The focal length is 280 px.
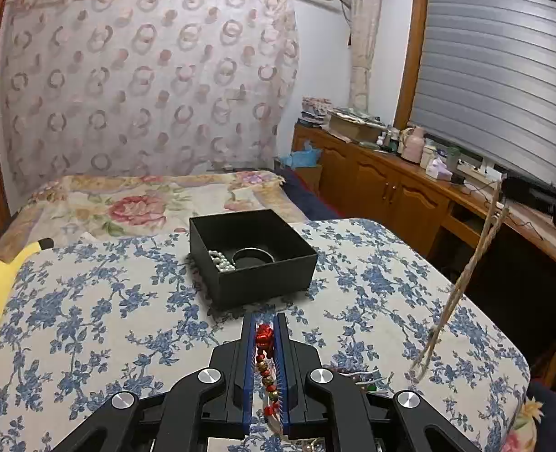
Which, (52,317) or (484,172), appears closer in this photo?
(52,317)

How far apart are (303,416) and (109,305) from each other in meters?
0.294

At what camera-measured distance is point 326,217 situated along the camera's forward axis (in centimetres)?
124.2

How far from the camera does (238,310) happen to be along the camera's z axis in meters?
0.311

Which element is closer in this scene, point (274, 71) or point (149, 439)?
point (149, 439)

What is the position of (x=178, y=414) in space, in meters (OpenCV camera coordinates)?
(-0.025, 0.048, 0.057)

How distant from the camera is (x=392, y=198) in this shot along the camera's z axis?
61.57 inches

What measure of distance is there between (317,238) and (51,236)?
0.869m

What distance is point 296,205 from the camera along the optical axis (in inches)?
52.10

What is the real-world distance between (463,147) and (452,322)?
168.7 cm

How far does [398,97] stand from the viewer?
1.845 m

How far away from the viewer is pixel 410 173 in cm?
144.0

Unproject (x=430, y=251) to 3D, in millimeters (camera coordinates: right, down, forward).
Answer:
(839, 121, 1371)

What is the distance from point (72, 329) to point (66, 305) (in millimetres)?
43

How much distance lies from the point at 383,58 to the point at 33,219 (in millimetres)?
2503

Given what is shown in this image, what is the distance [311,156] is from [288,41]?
100.8cm

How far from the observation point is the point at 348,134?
1863 mm

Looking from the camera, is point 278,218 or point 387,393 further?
point 278,218

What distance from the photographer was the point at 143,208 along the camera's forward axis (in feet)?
3.549

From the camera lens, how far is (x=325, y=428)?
0.201 feet

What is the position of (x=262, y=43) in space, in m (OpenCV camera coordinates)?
(-0.104, -1.436, 1.859)

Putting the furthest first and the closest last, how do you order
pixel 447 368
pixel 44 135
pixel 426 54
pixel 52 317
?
pixel 426 54
pixel 44 135
pixel 447 368
pixel 52 317

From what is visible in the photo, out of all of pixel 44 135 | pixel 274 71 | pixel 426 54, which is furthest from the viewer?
pixel 274 71
